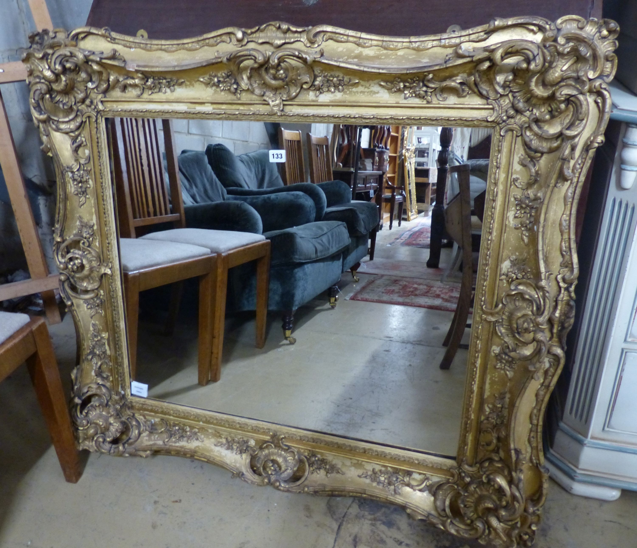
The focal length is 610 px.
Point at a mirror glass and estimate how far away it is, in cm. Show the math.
Pixel: (311, 274)
Endpoints: (116, 201), (467, 335)
Apparent span = √((467 − 116)² + (335 − 201)²) = 376 px
True span ≈ 84.0 cm
Distance from the camera = focal length × true span ÷ apparent span = 610 × 84.0 ÷ 376 = 136.3 cm
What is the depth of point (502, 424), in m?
1.176
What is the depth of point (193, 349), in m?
1.470
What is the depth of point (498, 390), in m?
1.173
